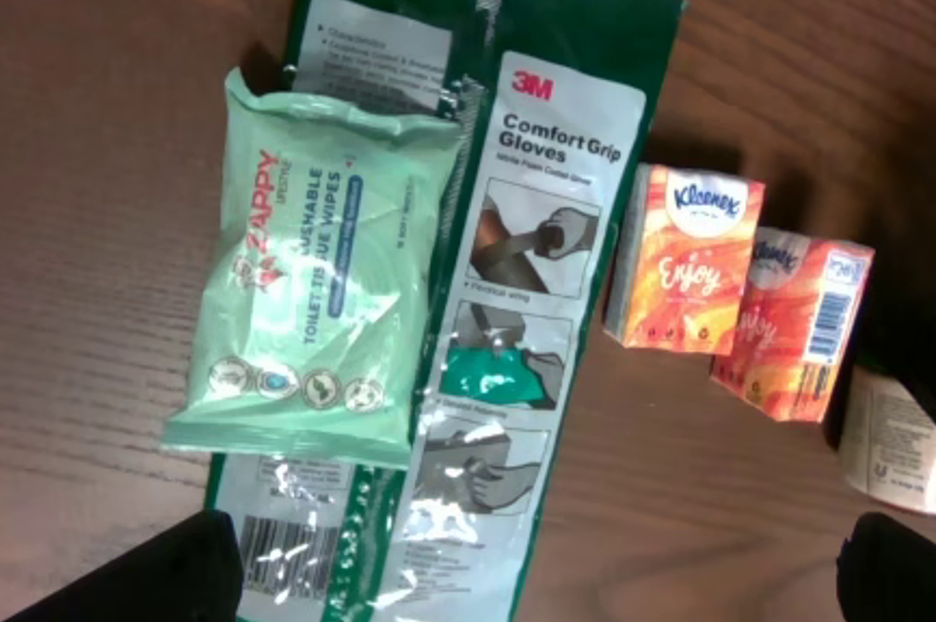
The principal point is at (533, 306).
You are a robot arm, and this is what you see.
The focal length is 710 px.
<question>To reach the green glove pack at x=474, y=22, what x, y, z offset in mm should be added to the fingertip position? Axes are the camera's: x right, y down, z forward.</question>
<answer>(-22, -136, 159)</answer>
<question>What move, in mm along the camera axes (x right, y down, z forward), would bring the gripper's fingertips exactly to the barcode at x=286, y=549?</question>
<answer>(-97, 62, 179)</answer>
